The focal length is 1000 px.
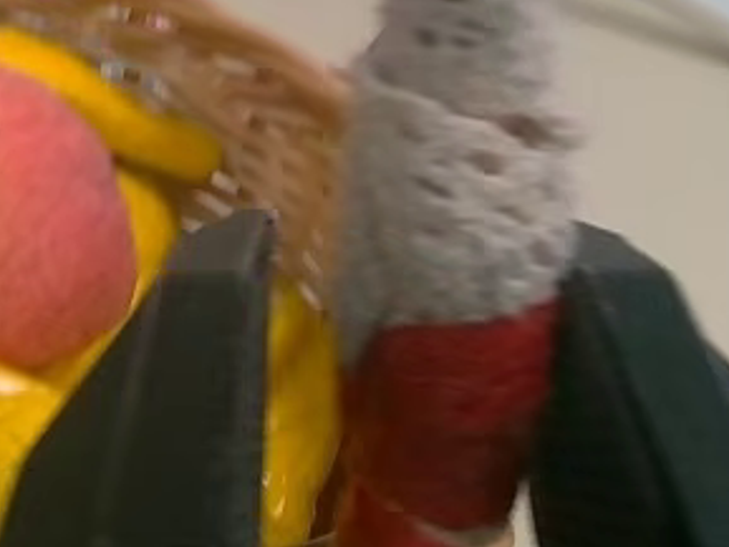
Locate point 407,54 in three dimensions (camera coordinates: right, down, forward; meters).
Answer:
(0.003, -0.016, 0.073)

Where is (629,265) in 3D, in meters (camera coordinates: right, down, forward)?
(0.021, -0.001, 0.081)

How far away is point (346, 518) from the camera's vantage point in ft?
0.33

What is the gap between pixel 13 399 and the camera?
161mm

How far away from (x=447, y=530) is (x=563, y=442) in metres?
0.02

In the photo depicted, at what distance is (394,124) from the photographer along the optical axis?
7.4 cm

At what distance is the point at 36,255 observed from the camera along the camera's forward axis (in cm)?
17.2

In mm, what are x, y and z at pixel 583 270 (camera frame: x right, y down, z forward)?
(17, 0, 79)

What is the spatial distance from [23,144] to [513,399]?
0.404 feet

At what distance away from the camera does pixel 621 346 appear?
7.3 cm

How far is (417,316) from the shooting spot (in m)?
0.08

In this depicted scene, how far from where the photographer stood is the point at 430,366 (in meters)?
0.08

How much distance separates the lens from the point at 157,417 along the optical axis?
6.6 centimetres

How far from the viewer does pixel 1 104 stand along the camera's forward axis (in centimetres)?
17.6
